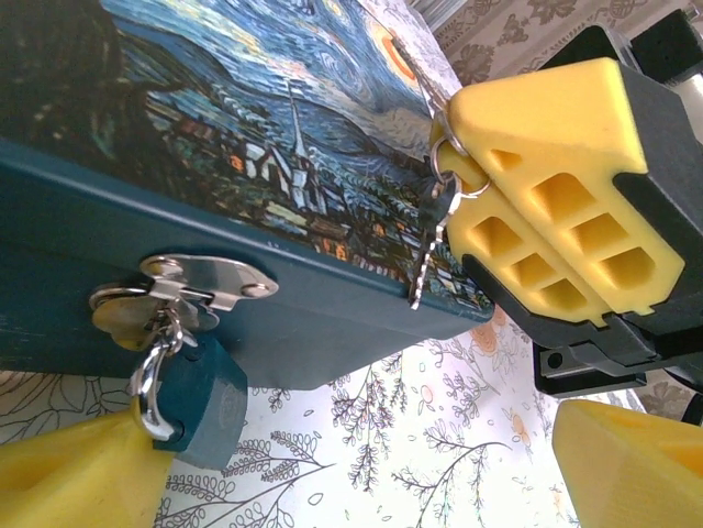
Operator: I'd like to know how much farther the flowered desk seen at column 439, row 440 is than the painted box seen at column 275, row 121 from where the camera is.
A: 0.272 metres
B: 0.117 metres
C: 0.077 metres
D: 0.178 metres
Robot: B
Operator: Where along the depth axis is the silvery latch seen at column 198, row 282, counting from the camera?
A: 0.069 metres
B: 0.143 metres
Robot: A
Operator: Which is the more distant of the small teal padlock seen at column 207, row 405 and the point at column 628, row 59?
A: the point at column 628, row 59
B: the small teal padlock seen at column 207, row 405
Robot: A
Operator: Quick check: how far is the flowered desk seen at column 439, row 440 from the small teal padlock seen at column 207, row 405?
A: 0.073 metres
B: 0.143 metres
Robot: B
